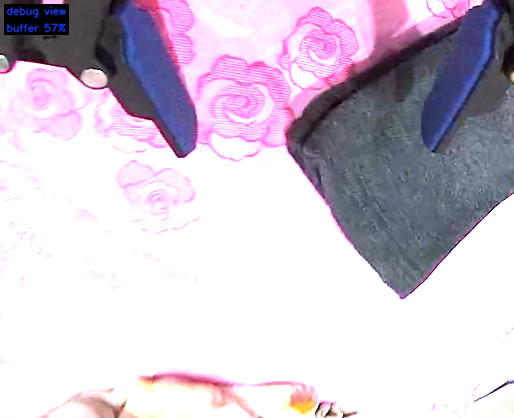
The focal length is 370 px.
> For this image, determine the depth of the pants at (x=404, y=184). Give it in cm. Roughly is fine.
17
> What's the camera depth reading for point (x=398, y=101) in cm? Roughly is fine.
14
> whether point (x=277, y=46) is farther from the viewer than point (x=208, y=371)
No
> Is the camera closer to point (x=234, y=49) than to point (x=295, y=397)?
Yes
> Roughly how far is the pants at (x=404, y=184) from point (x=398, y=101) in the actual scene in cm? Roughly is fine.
4
